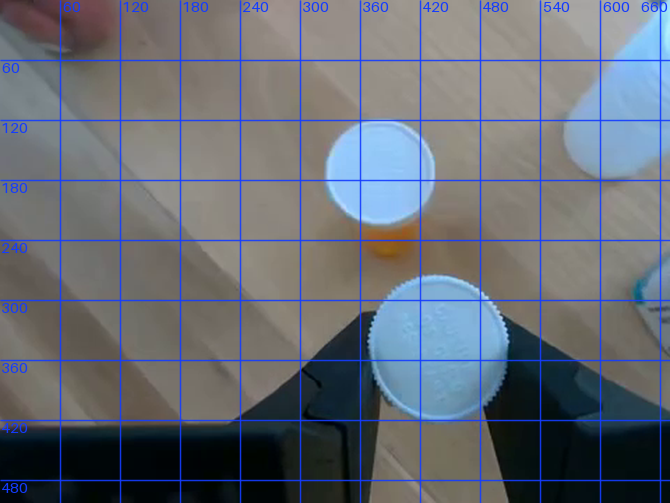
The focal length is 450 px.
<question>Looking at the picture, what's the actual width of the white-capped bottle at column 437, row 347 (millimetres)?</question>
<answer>26</answer>
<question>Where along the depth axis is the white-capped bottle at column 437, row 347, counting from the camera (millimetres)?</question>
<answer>82</answer>
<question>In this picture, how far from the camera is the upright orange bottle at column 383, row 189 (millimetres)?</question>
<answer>107</answer>
